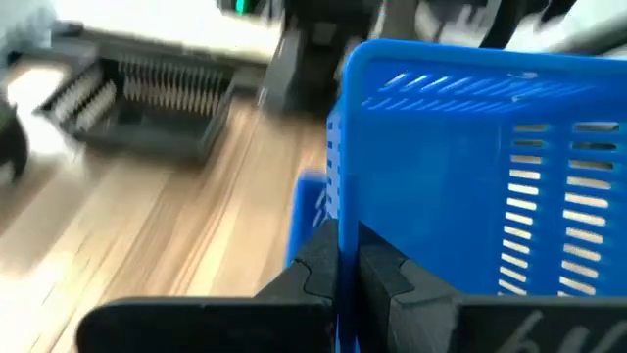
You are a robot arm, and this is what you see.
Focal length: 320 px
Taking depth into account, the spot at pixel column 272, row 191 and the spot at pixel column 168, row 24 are 31.0 cm apart.
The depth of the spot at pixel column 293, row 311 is 3.4 cm.
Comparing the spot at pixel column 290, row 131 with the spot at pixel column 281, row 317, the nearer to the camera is the spot at pixel column 281, row 317.
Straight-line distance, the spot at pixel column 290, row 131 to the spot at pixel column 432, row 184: 21.2 cm.
